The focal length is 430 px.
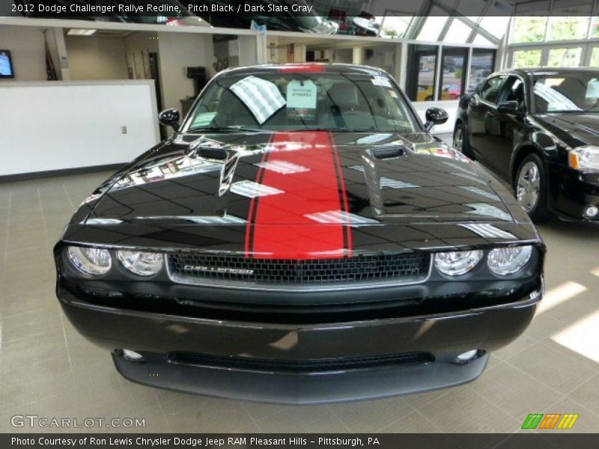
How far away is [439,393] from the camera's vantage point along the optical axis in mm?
1720

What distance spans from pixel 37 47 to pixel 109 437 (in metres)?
7.58

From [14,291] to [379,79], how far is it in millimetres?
2525

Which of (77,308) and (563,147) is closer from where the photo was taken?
(77,308)

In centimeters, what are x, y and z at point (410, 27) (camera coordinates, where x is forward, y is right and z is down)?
(960, 248, -440)

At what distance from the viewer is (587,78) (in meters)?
3.95

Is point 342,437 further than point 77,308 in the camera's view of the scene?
Yes

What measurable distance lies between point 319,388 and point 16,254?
284 cm

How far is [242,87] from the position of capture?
2455 millimetres

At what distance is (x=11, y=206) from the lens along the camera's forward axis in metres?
4.49

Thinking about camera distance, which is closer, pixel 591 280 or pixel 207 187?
pixel 207 187

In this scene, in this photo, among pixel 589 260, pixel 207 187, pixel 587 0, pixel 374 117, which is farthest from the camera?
pixel 587 0

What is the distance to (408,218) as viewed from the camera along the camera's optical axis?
1.26 m

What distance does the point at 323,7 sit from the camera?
26.6ft

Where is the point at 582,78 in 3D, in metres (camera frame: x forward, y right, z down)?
(3.95, 2.60, -1.34)

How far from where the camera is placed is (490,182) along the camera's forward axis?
1.59 metres

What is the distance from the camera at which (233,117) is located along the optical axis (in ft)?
7.52

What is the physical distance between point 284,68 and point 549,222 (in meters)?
2.71

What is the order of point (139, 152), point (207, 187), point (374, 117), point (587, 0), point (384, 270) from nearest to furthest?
point (384, 270), point (207, 187), point (374, 117), point (139, 152), point (587, 0)

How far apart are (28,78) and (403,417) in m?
8.06

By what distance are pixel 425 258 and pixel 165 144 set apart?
144 cm

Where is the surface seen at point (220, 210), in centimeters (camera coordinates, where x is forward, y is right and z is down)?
(131, -24, -4)

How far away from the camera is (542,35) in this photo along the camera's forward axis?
33.9 feet
